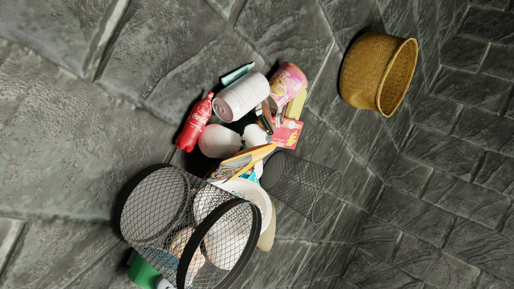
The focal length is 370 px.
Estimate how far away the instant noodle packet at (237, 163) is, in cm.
87.0
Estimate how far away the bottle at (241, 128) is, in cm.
95.6
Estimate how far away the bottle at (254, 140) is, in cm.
101.9
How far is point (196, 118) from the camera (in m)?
0.79
